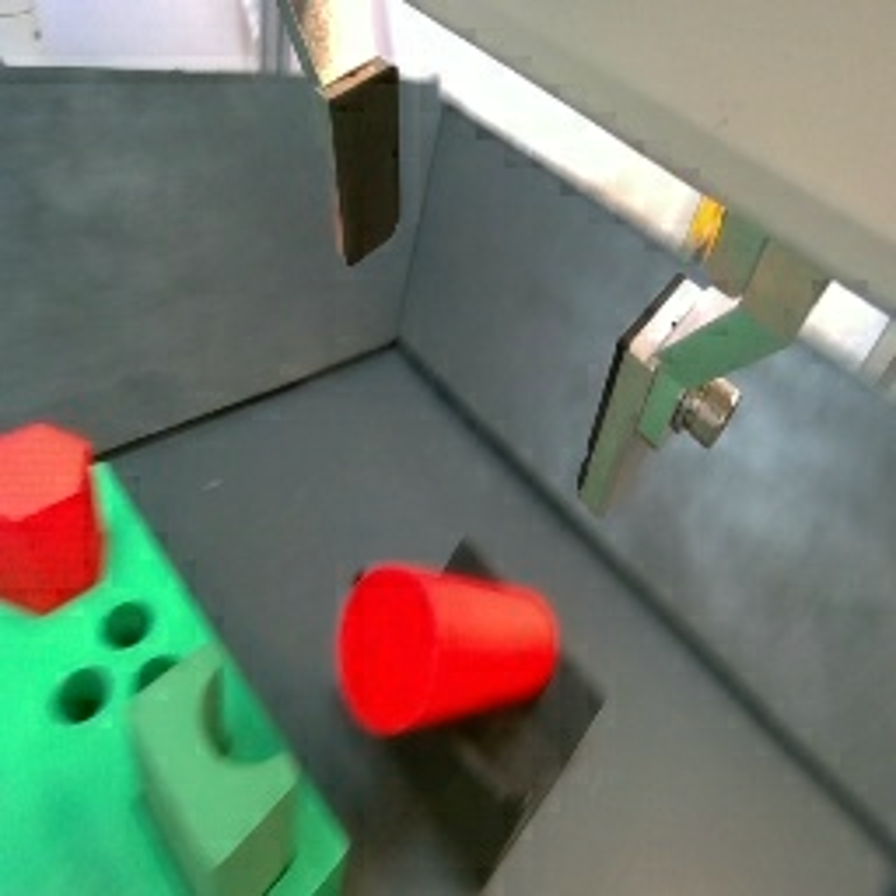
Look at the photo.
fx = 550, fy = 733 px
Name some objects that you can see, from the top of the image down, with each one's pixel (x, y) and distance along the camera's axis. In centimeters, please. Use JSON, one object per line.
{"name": "red hexagonal block", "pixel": [50, 533], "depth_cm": 24.9}
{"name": "red cup", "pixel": [414, 649], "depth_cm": 21.7}
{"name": "green board with holes", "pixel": [75, 817], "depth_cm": 21.9}
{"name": "green plastic block", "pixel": [229, 824], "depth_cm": 18.4}

